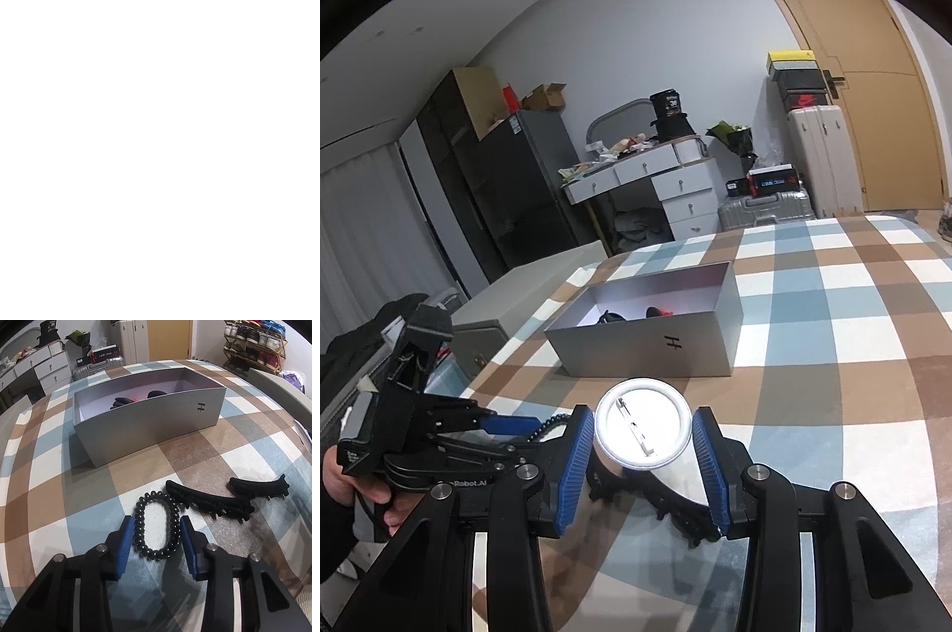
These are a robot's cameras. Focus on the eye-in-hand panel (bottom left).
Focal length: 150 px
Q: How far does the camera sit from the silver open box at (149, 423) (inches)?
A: 5.9
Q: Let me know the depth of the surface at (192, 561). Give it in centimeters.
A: 6.9
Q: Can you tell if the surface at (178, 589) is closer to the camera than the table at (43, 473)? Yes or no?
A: Yes.
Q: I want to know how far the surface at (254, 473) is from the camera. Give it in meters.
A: 0.153
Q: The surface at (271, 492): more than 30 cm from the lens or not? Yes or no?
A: No.
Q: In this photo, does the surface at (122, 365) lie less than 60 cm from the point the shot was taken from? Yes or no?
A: No.
